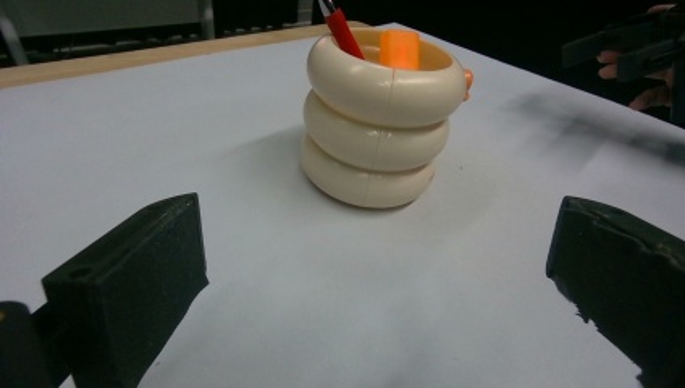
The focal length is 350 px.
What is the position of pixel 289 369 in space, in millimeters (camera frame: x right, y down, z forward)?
(-24, 80, 159)

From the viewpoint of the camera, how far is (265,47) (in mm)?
474

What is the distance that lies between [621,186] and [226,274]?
35.9 cm

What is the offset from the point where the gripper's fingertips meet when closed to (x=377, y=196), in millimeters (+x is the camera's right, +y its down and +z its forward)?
(14, -6, 123)

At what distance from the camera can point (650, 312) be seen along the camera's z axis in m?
0.062

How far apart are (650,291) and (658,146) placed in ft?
1.593

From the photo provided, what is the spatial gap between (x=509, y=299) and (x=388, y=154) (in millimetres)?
113

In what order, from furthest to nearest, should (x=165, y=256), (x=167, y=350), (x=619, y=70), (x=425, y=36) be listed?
(x=425, y=36) > (x=619, y=70) > (x=167, y=350) > (x=165, y=256)

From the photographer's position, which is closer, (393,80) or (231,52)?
(393,80)

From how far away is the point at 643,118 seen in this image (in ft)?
1.587

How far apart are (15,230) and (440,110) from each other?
0.250m

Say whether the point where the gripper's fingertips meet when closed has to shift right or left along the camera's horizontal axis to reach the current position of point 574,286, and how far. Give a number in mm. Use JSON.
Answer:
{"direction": "right", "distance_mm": 42}

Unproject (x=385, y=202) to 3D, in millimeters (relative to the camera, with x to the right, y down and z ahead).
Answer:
(29, 6, 240)

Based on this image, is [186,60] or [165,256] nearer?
[165,256]

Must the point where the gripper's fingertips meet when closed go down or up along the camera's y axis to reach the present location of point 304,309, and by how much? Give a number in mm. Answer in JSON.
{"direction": "down", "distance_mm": 53}

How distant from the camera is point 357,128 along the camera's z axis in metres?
0.211

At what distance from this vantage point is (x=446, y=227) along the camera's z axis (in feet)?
0.818

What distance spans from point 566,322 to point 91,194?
30.1 centimetres

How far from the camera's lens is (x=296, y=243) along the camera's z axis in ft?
0.714

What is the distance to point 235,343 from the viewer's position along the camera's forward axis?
0.540ft

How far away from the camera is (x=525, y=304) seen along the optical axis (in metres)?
0.207

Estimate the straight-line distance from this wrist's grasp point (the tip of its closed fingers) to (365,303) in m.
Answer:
0.094

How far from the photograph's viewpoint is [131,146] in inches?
10.54

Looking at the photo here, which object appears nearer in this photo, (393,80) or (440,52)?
(393,80)

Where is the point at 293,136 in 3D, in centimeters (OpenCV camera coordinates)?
(-4.4, -5.1, 31.2)

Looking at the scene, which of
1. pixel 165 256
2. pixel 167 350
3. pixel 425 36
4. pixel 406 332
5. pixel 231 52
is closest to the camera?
pixel 165 256

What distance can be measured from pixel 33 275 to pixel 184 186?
0.094m
